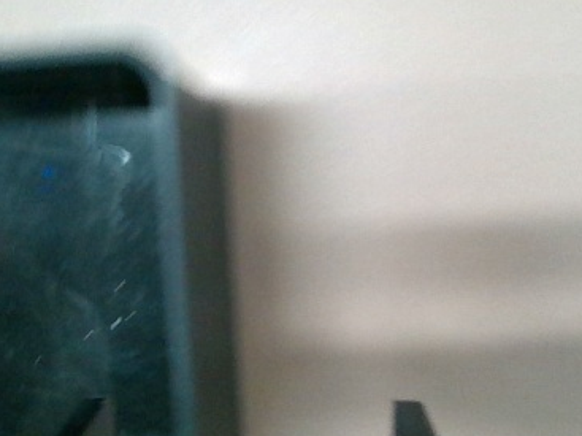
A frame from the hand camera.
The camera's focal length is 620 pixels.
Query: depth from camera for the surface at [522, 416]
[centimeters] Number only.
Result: 27.6
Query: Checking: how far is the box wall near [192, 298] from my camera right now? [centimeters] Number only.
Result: 21.9
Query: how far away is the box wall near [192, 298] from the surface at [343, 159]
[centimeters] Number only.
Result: 9.7
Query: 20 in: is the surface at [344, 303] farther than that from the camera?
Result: No
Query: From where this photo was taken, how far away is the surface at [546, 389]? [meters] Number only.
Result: 0.273
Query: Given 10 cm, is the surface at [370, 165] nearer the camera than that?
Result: No
